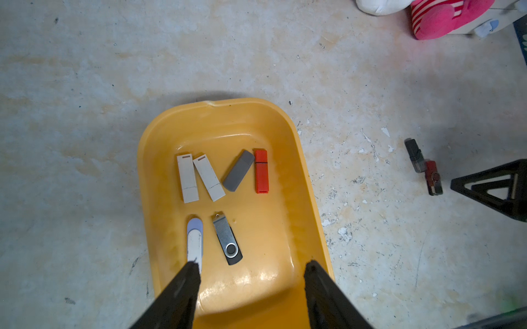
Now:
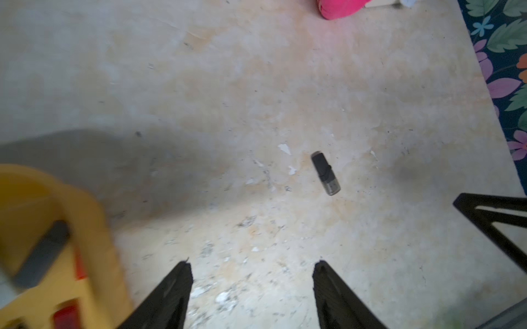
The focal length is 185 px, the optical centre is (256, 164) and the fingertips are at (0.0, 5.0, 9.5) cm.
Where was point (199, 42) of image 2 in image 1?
[329, 44]
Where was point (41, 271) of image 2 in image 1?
[238, 181]
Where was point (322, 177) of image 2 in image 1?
[413, 158]
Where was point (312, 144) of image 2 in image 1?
[405, 132]
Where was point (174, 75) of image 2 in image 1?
[312, 65]
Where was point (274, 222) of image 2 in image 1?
[377, 184]
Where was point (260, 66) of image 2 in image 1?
[369, 68]
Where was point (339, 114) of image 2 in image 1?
[424, 113]
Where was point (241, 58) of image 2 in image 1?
[356, 60]
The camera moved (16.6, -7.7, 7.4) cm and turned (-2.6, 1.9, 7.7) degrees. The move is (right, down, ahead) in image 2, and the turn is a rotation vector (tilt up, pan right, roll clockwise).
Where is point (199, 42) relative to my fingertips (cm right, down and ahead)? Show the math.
In image 1: (329, 44)
Lens distortion: small
Corrected for the turn = (329, 44) rotated by (2.6, -1.9, -7.7) degrees = (307, 25)
Parallax in x = 307 − 199 = 108 px
Pixels from centre = 307 − 256 = 51 px
Depth = (focal length × move right − pixels from centre × move ahead) / parallax = (185 × 16.6 − 51 × 7.4) / 108 = (3071 − 377.4) / 108 = 2693.6 / 108 = 24.9 cm
Right of the camera ≈ -7.7 cm
Down from the camera ≈ -15.4 cm
From the fingertips = (right, down, depth) − fingertips = (-7.7, -15.4, 24.9) − (0.0, 5.0, 9.5) = (-7.7, -20.4, 15.4) cm
Is that point where the fingertips would close? no
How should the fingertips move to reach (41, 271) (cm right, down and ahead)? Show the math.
In image 1: (238, 181)
Lens distortion: small
Corrected for the turn = (238, 181) rotated by (2.6, -1.9, -7.7) degrees = (234, 175)
Parallax in x = 234 − 41 = 193 px
Pixels from centre = 234 − 256 = -22 px
Depth = (focal length × move right − pixels from centre × move ahead) / parallax = (185 × 16.6 − (-22) × 7.4) / 193 = (3071 − (-162.8)) / 193 = 3233.8 / 193 = 16.8 cm
Right of the camera ≈ -19.7 cm
Down from the camera ≈ 9.2 cm
From the fingertips = (right, down, depth) − fingertips = (-19.7, 9.2, 16.8) − (0.0, 5.0, 9.5) = (-19.7, 4.2, 7.3) cm
Is that point where the fingertips would close? no
